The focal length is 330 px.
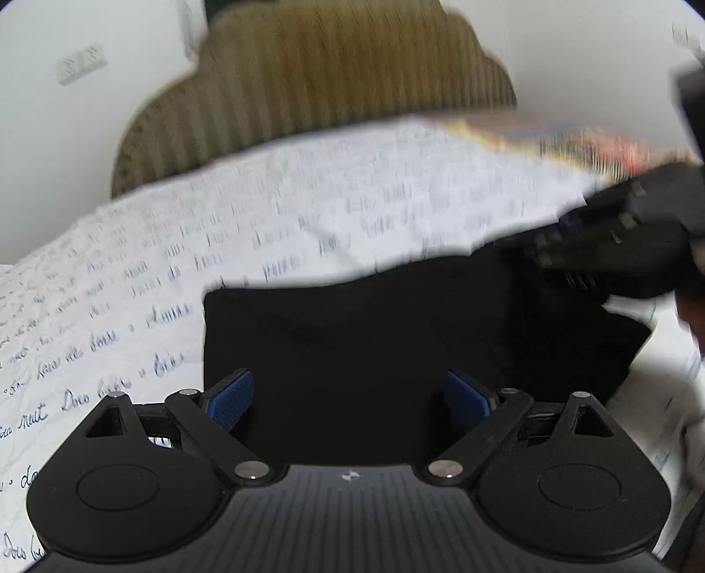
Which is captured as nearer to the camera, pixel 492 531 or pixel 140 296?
pixel 492 531

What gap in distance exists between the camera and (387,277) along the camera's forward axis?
24.8 centimetres

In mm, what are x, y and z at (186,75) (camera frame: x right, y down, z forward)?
(-525, -701, 798)

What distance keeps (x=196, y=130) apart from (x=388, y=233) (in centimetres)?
89.6

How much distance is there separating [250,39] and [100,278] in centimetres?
94.0

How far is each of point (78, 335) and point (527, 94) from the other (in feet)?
7.373

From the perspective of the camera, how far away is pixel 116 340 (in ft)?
0.813

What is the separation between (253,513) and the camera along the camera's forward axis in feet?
0.156

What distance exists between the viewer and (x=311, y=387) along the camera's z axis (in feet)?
0.582

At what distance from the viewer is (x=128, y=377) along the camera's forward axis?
21.2 cm

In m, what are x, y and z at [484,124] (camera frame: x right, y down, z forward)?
(0.504, -0.630, 1.045)

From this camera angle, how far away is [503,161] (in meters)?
0.548

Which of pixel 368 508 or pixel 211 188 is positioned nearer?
pixel 368 508

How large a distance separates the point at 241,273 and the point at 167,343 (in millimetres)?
101

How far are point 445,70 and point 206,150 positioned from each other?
1.146 metres

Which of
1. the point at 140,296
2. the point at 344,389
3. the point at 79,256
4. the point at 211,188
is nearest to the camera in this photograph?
the point at 344,389

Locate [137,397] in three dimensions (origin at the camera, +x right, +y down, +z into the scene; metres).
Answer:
(-0.156, 0.077, 0.198)

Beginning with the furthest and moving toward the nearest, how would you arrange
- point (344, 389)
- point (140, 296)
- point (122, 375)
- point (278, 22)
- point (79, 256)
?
1. point (278, 22)
2. point (79, 256)
3. point (140, 296)
4. point (122, 375)
5. point (344, 389)

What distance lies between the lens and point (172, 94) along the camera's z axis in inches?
30.97

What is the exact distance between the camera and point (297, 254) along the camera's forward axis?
0.320 meters

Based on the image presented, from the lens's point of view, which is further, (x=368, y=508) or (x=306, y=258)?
(x=306, y=258)

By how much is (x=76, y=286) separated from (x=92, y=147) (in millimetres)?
744

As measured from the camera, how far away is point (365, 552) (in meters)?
0.040
